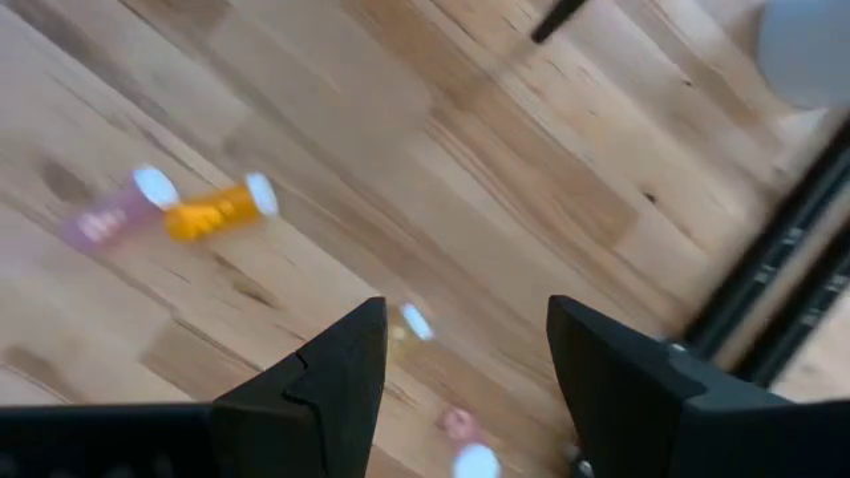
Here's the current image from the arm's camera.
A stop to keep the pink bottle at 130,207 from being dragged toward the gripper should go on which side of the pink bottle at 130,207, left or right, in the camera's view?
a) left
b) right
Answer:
b
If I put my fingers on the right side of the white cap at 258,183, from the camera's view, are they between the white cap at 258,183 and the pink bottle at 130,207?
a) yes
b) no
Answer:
b
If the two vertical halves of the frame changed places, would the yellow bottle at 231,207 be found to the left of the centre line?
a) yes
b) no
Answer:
b
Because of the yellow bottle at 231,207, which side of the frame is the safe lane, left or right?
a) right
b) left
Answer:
a
